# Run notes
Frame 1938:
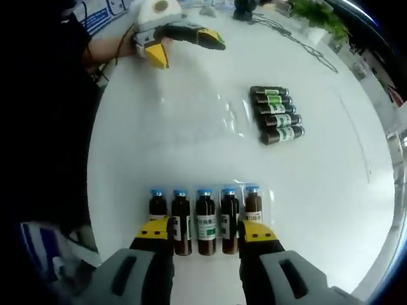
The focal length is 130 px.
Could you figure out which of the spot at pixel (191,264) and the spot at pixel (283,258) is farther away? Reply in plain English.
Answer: The more distant is the spot at pixel (191,264).
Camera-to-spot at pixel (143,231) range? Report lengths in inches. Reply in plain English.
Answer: Estimated at 3.0 inches.
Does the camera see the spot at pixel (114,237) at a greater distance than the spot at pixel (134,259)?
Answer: Yes
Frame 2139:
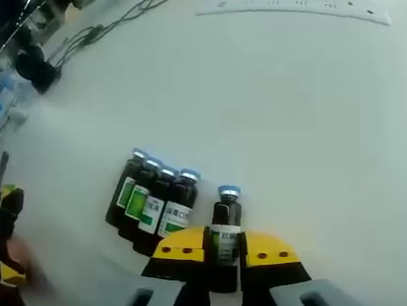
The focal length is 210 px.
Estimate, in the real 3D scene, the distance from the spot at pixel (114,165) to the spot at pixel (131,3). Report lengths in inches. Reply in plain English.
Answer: That's roughly 21.4 inches.
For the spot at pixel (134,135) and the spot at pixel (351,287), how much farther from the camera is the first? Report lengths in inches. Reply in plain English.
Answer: The spot at pixel (134,135) is farther by 4.7 inches.
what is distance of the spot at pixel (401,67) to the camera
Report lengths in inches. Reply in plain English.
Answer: Looks like 4.7 inches.
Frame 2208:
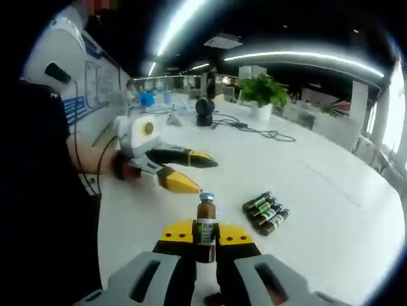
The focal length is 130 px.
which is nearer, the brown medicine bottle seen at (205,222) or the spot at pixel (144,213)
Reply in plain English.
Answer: The brown medicine bottle seen at (205,222), it seems.
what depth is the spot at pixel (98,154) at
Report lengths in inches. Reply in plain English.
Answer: I'd say 9.8 inches.
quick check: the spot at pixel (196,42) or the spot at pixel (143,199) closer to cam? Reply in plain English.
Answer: The spot at pixel (143,199) is nearer.
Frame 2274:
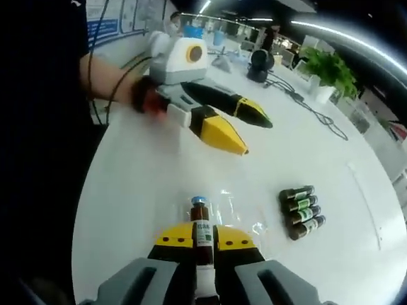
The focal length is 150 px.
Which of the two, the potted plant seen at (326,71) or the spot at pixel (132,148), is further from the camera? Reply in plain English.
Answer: My answer is the potted plant seen at (326,71).
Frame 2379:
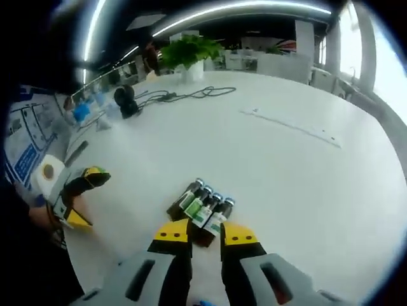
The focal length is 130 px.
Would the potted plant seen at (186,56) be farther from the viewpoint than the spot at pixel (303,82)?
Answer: No
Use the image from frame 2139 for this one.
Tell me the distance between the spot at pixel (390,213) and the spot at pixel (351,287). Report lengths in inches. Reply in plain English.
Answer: I get 2.2 inches.
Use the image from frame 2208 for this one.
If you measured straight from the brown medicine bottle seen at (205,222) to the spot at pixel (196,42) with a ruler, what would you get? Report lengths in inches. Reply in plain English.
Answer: approx 178.7 inches
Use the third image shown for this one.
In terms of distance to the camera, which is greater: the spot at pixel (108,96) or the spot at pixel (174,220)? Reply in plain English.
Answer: The spot at pixel (108,96) is more distant.
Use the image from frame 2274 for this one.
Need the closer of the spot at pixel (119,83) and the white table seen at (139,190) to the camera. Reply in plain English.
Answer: The white table seen at (139,190).
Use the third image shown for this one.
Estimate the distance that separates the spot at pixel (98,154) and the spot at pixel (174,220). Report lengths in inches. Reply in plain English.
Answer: Estimated: 9.8 inches.
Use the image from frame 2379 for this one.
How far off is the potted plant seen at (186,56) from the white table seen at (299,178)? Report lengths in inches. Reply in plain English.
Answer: About 28.6 inches.
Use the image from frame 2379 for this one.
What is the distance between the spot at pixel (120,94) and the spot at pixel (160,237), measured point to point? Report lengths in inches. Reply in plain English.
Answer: 22.2 inches
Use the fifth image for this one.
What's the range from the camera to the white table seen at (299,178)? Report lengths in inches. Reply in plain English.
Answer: 7.1 inches.
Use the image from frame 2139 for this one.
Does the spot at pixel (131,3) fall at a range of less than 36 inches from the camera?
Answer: Yes
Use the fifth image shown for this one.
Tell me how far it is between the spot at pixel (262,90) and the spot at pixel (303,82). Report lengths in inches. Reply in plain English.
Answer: Roughly 27.7 inches in a straight line.
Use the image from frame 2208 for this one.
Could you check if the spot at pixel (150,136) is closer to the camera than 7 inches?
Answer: No
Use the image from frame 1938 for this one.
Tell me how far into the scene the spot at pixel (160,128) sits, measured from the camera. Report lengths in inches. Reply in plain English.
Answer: 6.5 inches or so.
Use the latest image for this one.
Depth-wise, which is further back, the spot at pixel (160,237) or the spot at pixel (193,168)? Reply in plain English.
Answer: The spot at pixel (193,168) is more distant.
